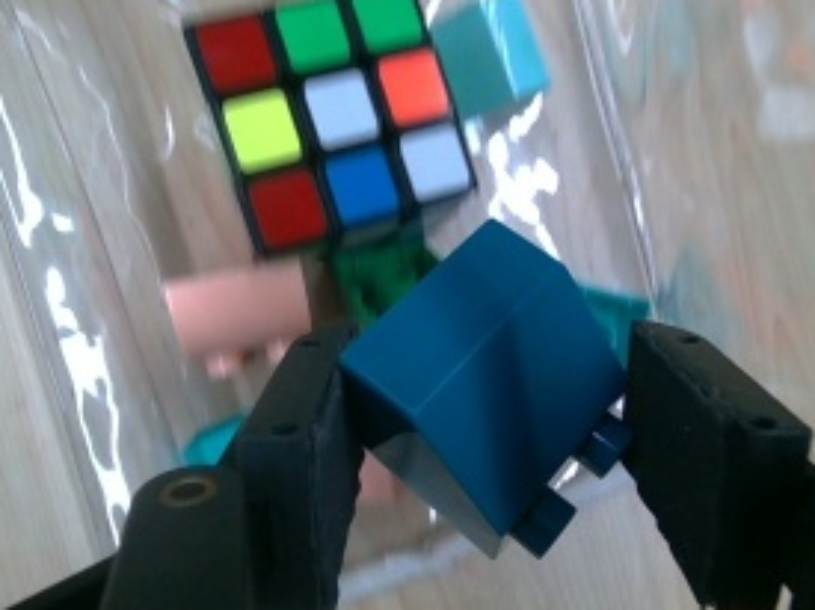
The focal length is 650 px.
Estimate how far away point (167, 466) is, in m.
0.192
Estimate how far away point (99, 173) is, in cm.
18.8
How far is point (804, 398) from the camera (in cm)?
25.1
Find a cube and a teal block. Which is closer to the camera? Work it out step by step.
Cube: pixel (481, 371), depth ≈ 8.3 cm
Teal block: pixel (481, 37), depth ≈ 18.8 cm
Depths: 8.3 < 18.8
Closer: cube
